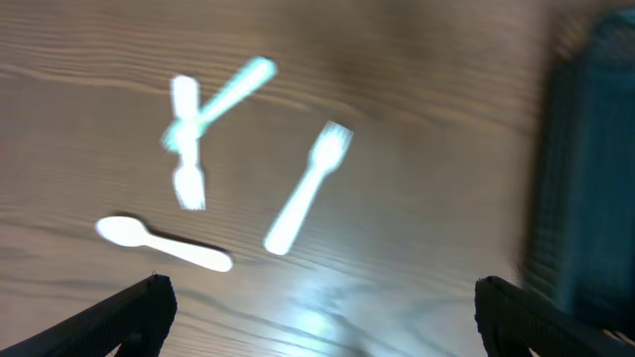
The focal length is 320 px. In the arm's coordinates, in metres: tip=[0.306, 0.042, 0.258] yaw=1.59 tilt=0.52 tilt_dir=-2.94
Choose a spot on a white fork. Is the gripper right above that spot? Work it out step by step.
White fork: at (329, 149)
Going straight down, the gripper lands at: (342, 222)
Error right in the image ≈ -0.014 m
Error up in the image ≈ 0.082 m
Image right, in the arm's axes = (cos(yaw), sin(yaw)) = (cos(1.59), sin(1.59)) = (-0.019, 1.000)
Image up, in the arm's axes = (-sin(yaw), cos(yaw)) = (-1.000, -0.019)
Move = error right · image right + error up · image up = -0.014 · (-0.019, 1.000) + 0.082 · (-1.000, -0.019) = (-0.082, -0.016) m
New position = tip + move = (0.306, 0.042) + (-0.082, -0.016) = (0.224, 0.026) m
Length of the move = √((-0.082)² + (-0.016)²) = 0.084 m
Lined up (within 0.02 m)? 0.084 ≥ 0.02, so no
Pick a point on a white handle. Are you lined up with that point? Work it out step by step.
White handle: at (283, 232)
Going straight down, the gripper lands at: (342, 222)
Error right in the image ≈ -0.067 m
Error up in the image ≈ -0.013 m
Image right, in the arm's axes = (cos(yaw), sin(yaw)) = (cos(1.59), sin(1.59)) = (-0.019, 1.000)
Image up, in the arm's axes = (-sin(yaw), cos(yaw)) = (-1.000, -0.019)
Move = error right · image right + error up · image up = -0.067 · (-0.019, 1.000) + (-0.013) · (-1.000, -0.019) = (0.014, -0.067) m
New position = tip + move = (0.306, 0.042) + (0.014, -0.067) = (0.320, -0.025) m
Length of the move = √(0.014² + (-0.067)²) = 0.068 m
Lined up (within 0.02 m)? 0.068 ≥ 0.02, so no
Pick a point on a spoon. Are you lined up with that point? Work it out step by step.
Spoon: at (122, 229)
Going straight down, the gripper lands at: (342, 222)
Error right in the image ≈ -0.267 m
Error up in the image ≈ -0.014 m
Image right, in the arm's axes = (cos(yaw), sin(yaw)) = (cos(1.59), sin(1.59)) = (-0.019, 1.000)
Image up, in the arm's axes = (-sin(yaw), cos(yaw)) = (-1.000, -0.019)
Move = error right · image right + error up · image up = -0.267 · (-0.019, 1.000) + (-0.014) · (-1.000, -0.019) = (0.019, -0.267) m
New position = tip + move = (0.306, 0.042) + (0.019, -0.267) = (0.325, -0.225) m
Length of the move = √(0.019² + (-0.267)²) = 0.268 m
Lined up (within 0.02 m)? 0.268 ≥ 0.02, so no
